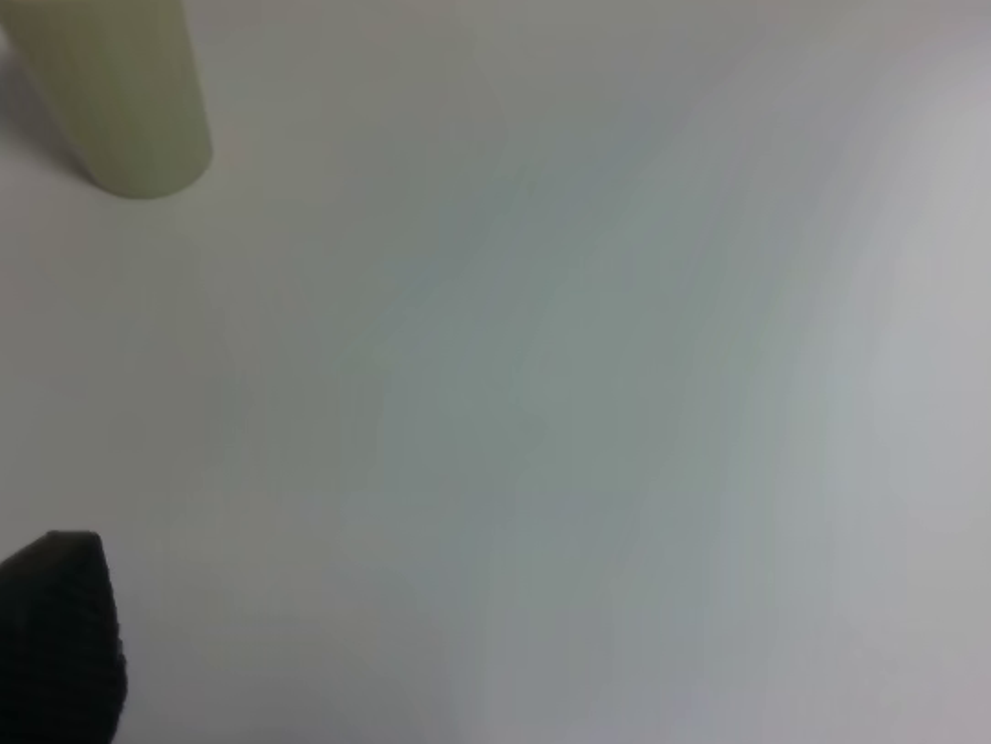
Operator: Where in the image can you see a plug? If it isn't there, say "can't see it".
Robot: can't see it
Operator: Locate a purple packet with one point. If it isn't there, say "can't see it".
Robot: can't see it
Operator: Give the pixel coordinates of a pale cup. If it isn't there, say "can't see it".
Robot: [99, 55]
